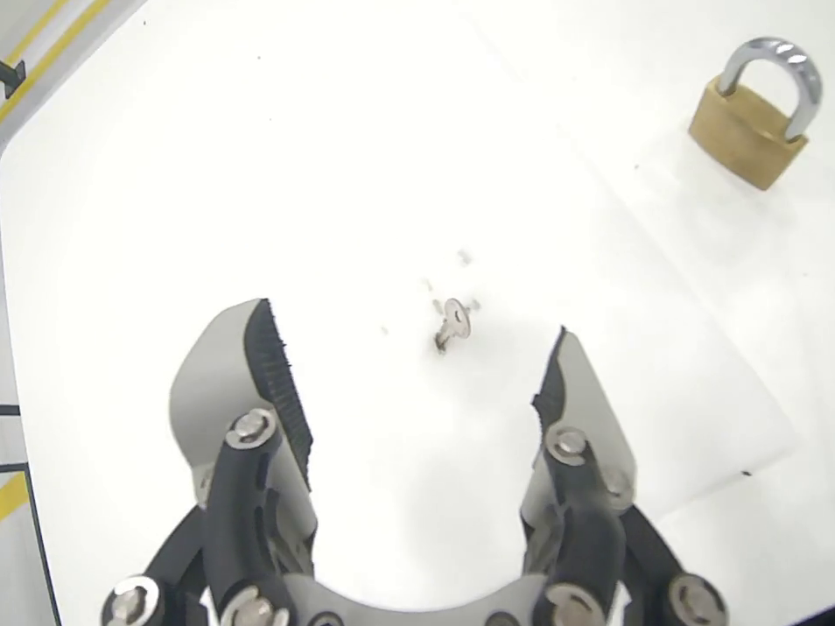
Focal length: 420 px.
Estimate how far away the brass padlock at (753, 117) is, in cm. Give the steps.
Real size ≈ 5.5 cm
Edges: (718, 161), (806, 54)
Size in the image = √((806 - 718)² + (161 - 54)²) = 139 px
Depth = focal length × real size / size in the image = 420 × 5.5 / 139 = 16.6 cm
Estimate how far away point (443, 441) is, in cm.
20.9
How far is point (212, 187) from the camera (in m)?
0.290
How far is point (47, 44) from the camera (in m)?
1.465
